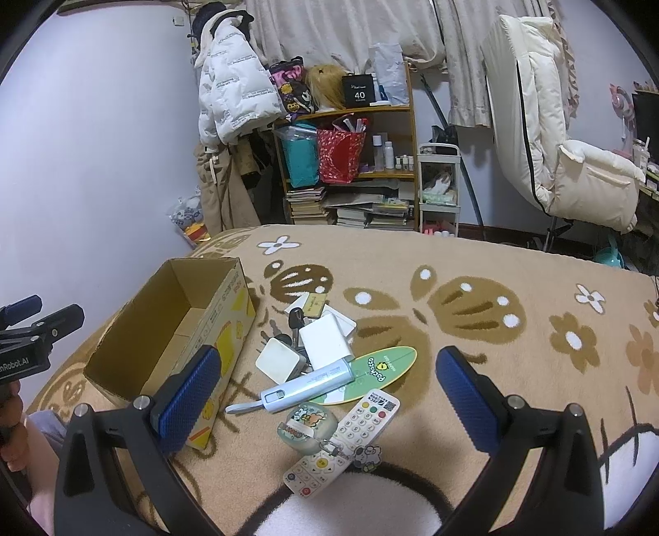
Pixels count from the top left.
Distance between the spot at <394, 175> and the white remote at <345, 439> please
Round it.
Answer:
approx. 110 cm
Which is nearer in depth, the green oval card at <371, 373> or the spot at <350, 212>?
Answer:
the green oval card at <371, 373>
